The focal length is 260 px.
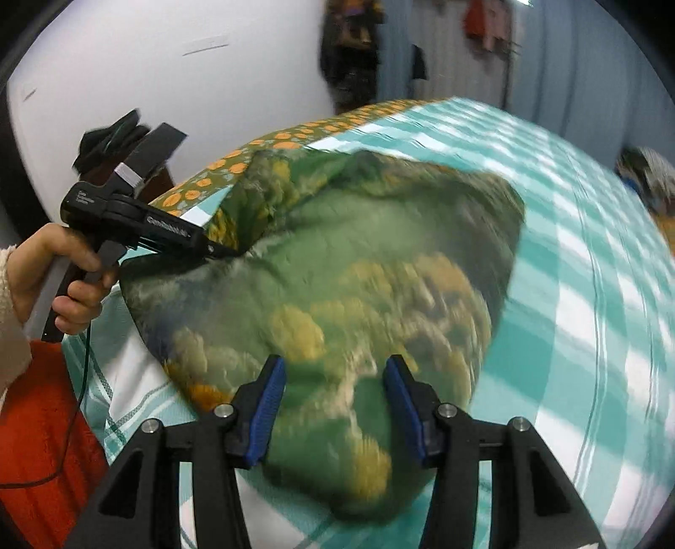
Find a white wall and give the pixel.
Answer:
(169,63)

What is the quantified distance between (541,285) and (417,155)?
30.1 centimetres

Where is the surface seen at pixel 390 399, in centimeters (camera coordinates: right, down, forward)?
(2.4, 4.4, 9.8)

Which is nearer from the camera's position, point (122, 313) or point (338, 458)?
point (338, 458)

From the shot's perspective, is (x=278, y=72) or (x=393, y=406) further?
(x=278, y=72)

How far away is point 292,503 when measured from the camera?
4.67 inches

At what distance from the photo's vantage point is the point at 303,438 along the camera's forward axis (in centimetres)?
8.9

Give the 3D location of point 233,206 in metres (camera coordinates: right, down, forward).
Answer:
(-0.093, -0.078, 0.218)

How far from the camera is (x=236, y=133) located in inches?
64.11

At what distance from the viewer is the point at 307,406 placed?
9.9 cm

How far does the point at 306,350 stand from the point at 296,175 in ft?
0.525

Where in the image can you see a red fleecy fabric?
(38,422)

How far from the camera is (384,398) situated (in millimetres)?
101

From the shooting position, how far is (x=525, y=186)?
34.0 centimetres

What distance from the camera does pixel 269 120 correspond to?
5.813 ft

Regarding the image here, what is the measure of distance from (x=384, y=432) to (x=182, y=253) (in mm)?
191

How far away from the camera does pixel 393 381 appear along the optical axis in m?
0.095

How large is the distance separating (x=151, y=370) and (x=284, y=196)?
0.629 ft

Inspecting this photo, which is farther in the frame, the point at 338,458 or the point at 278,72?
the point at 278,72
